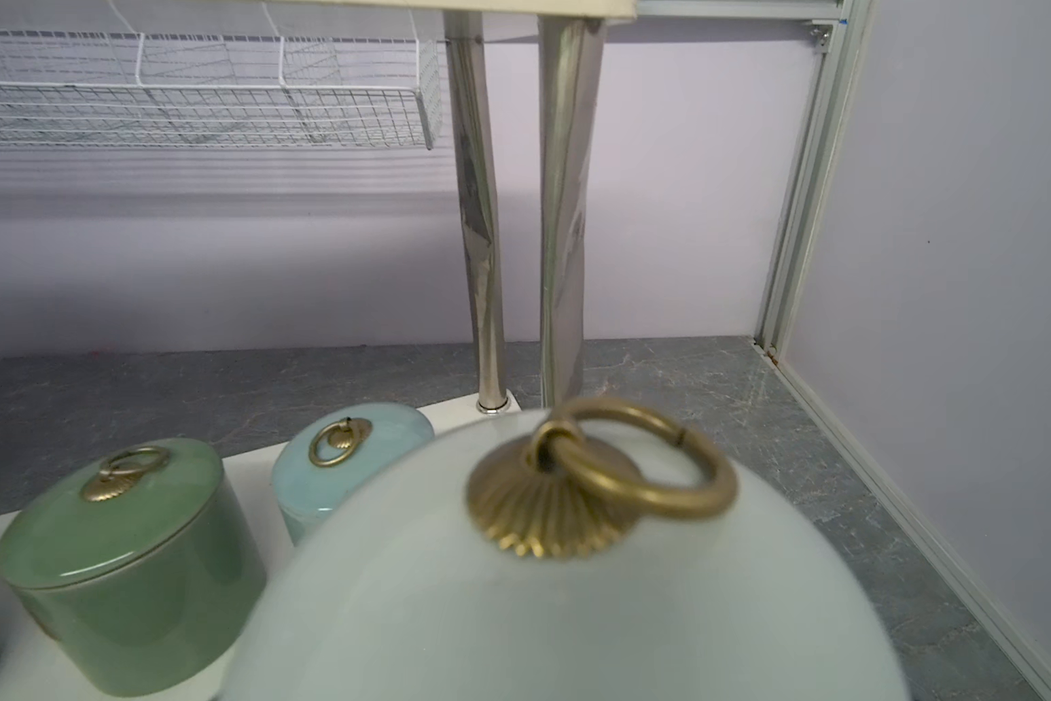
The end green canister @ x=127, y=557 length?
~4.4 inches.
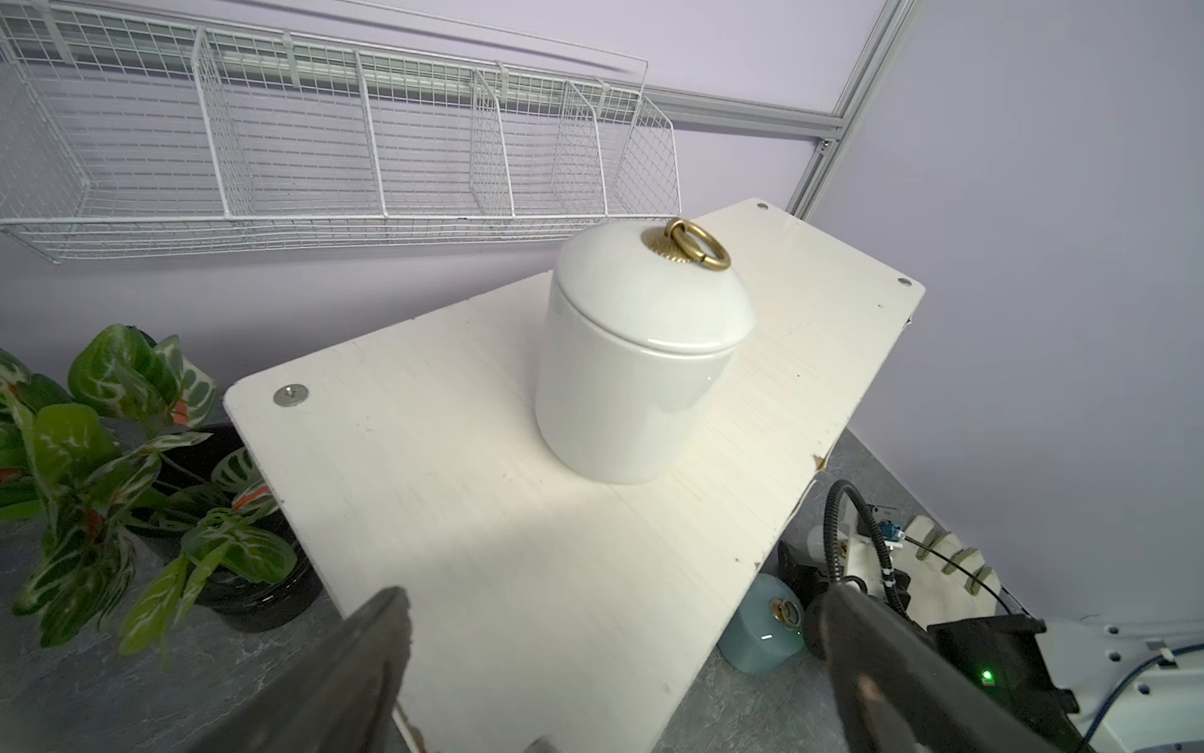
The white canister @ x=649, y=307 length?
~3.9 inches.
